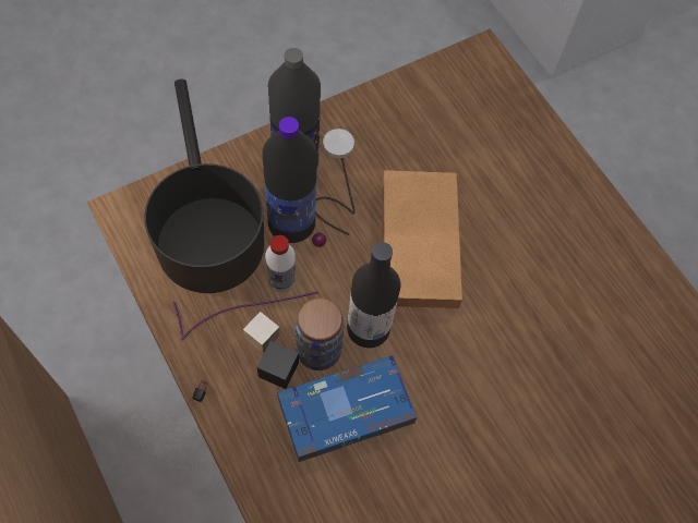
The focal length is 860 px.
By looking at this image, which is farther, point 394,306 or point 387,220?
point 387,220

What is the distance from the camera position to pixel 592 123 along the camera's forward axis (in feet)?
9.042

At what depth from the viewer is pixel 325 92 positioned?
9.063ft

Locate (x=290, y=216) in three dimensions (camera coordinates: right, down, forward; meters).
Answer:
(-0.100, -0.078, 1.483)

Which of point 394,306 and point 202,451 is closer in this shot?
point 394,306

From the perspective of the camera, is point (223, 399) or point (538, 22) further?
point (538, 22)

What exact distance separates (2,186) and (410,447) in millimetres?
1687

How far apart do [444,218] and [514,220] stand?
0.475ft

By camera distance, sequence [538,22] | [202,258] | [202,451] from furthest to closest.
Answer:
1. [538,22]
2. [202,451]
3. [202,258]

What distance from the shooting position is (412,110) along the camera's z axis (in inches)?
67.52

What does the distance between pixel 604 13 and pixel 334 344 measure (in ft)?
5.716

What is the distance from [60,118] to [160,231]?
1295 mm

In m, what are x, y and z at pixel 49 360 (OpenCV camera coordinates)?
(-0.809, 0.267, 2.336)

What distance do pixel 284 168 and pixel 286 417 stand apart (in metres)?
0.402

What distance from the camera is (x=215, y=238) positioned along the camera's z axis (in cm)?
156.8

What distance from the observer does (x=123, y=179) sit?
8.497 feet

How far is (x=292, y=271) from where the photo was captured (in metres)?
1.479

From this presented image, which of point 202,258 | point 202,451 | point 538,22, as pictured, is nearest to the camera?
point 202,258

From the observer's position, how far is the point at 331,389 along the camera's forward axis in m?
1.422

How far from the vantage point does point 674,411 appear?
4.820 ft

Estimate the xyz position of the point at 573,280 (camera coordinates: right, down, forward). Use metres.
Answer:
(0.407, 0.035, 1.568)

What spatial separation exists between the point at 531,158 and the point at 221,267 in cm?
65.1

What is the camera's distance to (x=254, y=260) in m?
1.513
